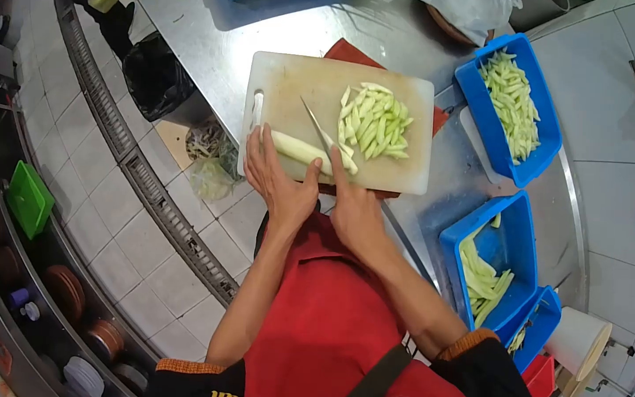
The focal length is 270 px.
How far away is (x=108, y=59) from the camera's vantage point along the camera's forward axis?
3.714 ft

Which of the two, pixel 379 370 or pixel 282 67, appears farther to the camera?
pixel 282 67

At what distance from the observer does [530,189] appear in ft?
2.242

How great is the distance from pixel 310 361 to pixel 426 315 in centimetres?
19.8

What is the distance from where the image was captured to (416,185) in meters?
0.494

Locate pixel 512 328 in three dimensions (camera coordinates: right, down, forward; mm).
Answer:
(498, 323, 498)

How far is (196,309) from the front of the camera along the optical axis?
1.404 meters

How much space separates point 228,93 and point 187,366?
0.440 meters

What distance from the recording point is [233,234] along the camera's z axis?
1392 mm

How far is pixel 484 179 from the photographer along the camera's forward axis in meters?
0.550

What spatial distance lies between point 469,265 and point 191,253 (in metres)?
1.400

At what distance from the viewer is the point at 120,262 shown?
4.299 ft

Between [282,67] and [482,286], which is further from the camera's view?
[482,286]

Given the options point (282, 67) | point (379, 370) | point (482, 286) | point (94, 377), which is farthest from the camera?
point (94, 377)

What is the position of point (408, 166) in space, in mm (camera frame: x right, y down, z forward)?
(169, -60, 487)

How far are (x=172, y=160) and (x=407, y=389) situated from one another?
1.463 meters

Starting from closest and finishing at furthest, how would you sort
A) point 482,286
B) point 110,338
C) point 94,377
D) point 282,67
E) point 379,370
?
1. point 379,370
2. point 282,67
3. point 482,286
4. point 94,377
5. point 110,338

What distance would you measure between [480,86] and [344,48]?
0.272m

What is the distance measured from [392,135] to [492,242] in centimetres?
38.5

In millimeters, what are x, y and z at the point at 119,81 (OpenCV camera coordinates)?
(-1127, -687, 1148)

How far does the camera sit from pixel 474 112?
49.3cm

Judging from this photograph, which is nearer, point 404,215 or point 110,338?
point 404,215

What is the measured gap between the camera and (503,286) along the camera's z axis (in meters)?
0.552
